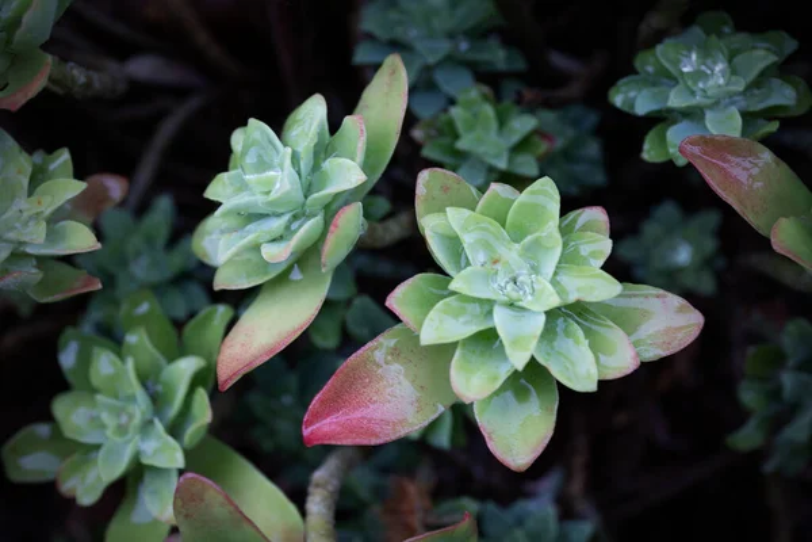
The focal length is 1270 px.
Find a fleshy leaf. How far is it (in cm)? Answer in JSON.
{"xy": [382, 392], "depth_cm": 31.1}
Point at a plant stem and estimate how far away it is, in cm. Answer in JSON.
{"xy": [85, 80], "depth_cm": 38.9}
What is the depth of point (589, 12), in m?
0.486
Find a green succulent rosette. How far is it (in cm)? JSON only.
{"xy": [498, 324], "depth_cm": 30.4}
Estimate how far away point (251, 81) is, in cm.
50.3
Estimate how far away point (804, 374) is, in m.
0.400
